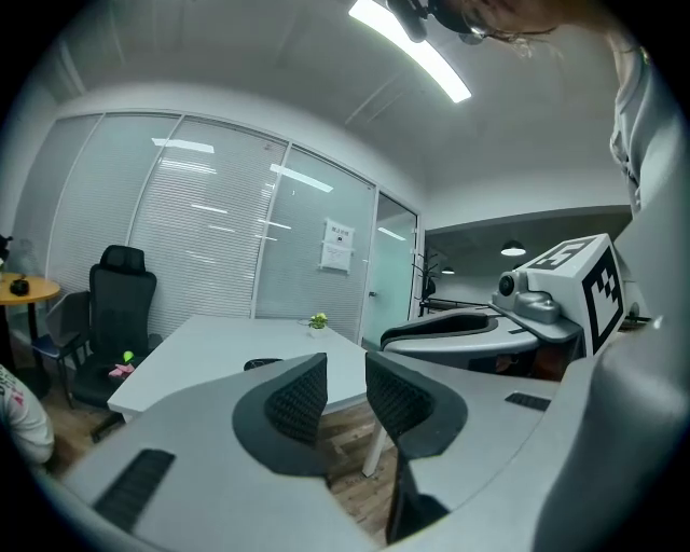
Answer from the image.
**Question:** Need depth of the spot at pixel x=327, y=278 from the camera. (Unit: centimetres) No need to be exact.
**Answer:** about 149 centimetres

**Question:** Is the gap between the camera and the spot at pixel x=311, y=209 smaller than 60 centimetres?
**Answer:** no

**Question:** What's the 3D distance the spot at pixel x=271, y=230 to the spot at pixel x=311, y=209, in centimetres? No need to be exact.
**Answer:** about 41 centimetres

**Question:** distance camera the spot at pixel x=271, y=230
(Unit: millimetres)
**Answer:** about 1217 millimetres

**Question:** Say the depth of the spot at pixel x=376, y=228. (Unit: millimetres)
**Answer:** about 1866 millimetres

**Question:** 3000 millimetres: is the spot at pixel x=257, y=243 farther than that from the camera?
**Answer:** no

